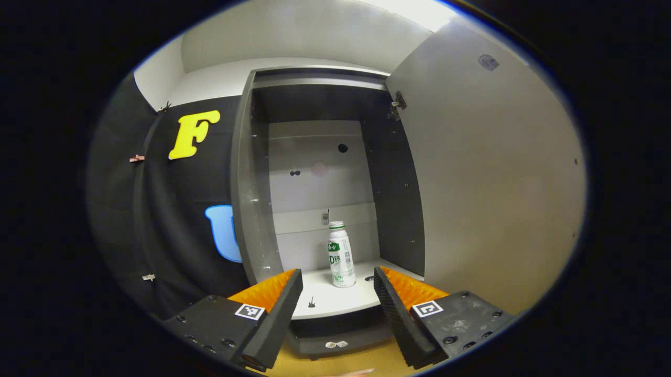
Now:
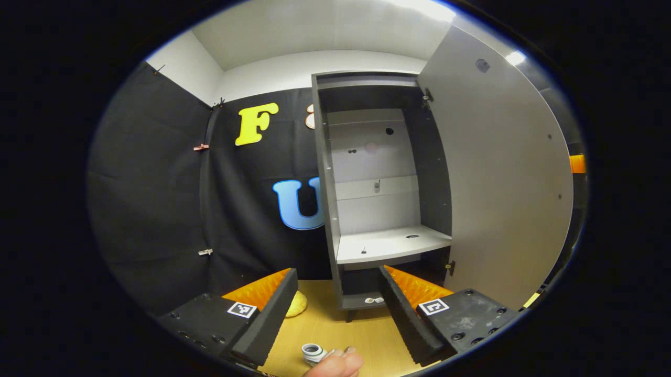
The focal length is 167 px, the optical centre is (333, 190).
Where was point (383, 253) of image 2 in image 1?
[338, 309]
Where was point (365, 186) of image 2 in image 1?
[310, 217]
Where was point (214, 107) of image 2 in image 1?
[159, 112]
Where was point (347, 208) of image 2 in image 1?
[288, 244]
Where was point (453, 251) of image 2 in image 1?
hidden
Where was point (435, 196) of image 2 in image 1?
[399, 229]
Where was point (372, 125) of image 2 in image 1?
[322, 140]
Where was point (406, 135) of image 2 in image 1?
[363, 153]
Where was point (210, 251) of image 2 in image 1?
[153, 277]
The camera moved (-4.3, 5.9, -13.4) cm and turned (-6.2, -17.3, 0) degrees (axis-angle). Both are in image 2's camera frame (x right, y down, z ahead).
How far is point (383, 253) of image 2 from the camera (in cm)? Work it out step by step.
Match in image 1: (338, 309)
Lens distortion: too large to triangulate
Depth ≈ 41.1 cm
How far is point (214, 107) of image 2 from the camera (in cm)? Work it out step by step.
Match in image 1: (159, 112)
Lens distortion: too large to triangulate
Depth ≈ 90.0 cm
